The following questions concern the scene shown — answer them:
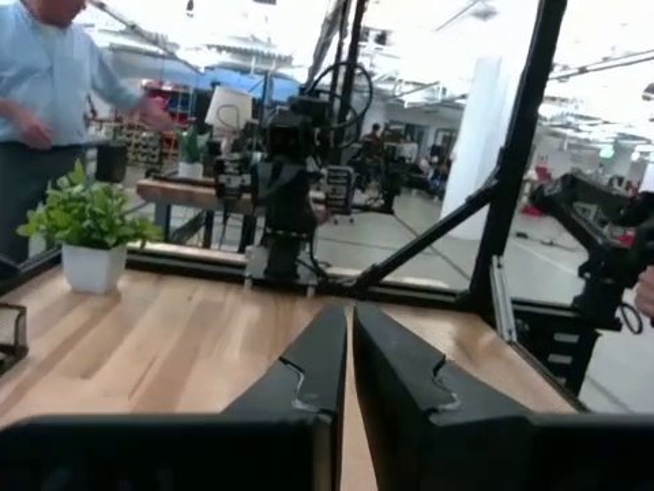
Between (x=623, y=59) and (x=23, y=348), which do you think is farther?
(x=623, y=59)

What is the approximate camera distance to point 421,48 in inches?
191.46

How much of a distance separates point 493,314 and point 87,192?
26.80 inches

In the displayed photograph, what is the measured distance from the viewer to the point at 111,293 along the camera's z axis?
0.64 metres

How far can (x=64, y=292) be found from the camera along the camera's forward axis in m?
0.62

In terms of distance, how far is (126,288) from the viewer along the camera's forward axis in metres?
0.68

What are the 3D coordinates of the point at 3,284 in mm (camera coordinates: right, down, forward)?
(-435, 52, 576)

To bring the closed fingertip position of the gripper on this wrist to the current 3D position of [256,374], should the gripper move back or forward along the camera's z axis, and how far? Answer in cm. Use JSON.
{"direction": "forward", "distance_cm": 39.0}

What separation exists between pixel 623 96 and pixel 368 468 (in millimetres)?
5435

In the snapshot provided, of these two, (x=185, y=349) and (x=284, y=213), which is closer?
(x=185, y=349)

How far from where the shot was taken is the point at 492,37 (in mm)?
4653

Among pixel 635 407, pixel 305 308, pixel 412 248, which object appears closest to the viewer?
pixel 305 308

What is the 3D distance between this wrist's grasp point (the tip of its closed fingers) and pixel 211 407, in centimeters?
36.5

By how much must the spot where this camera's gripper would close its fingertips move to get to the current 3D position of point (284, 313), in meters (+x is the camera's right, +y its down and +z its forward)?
(-0.075, 0.085, 0.577)

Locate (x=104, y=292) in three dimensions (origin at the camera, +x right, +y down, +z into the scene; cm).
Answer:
(-32.6, 6.9, 63.4)

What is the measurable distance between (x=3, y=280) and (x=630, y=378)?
10.664ft

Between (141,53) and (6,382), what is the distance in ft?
16.57

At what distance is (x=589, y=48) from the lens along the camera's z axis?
453.1cm

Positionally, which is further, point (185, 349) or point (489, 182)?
point (489, 182)

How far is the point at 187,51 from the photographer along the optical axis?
4.67 m

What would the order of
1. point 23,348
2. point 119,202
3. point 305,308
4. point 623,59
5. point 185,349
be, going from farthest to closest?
1. point 623,59
2. point 305,308
3. point 119,202
4. point 185,349
5. point 23,348

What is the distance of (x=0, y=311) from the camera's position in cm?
51.2

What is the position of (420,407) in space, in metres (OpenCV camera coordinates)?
(0.013, 0.023, 0.062)

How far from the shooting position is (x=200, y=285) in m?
0.74

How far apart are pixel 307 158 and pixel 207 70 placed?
179.42 inches

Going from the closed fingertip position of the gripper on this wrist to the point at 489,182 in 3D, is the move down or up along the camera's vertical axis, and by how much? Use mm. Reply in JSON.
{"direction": "up", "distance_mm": 130}

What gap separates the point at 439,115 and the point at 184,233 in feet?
12.28
